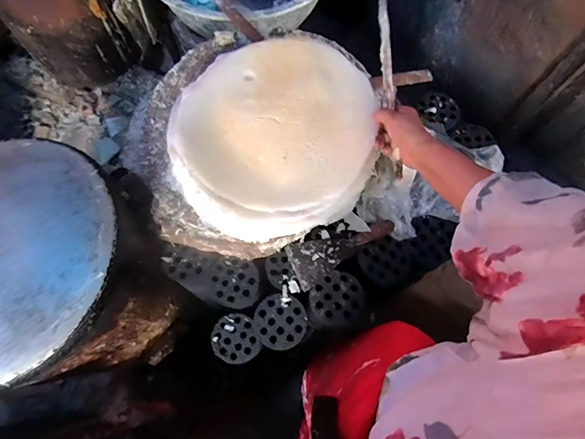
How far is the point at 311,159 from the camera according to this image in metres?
0.606

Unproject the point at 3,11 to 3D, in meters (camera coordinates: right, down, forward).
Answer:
(-0.703, -0.506, 0.865)

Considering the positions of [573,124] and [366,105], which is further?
[573,124]

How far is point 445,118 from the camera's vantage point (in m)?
0.802

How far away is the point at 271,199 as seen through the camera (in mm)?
589

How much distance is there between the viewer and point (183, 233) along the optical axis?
661mm

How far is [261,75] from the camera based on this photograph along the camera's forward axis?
0.644 meters

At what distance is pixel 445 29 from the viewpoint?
4.698 ft

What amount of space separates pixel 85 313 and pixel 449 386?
0.459 m

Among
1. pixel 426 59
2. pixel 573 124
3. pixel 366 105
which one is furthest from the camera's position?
pixel 426 59

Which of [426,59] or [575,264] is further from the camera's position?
[426,59]

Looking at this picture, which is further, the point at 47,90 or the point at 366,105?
the point at 47,90

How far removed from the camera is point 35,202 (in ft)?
1.790

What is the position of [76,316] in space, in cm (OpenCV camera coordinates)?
(-29.9, 13.4, 49.4)

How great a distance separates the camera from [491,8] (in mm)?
1208

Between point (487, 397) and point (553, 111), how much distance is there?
1.512 m

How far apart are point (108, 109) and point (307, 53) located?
755 millimetres

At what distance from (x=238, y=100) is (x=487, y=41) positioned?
1.091 meters

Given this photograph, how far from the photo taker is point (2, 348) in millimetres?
483

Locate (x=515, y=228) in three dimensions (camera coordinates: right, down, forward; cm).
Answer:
(21.3, 0.8, 35.4)

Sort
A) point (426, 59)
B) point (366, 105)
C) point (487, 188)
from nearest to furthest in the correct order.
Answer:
point (487, 188)
point (366, 105)
point (426, 59)

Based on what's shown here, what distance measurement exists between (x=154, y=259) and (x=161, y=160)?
0.607 ft

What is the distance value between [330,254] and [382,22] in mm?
402
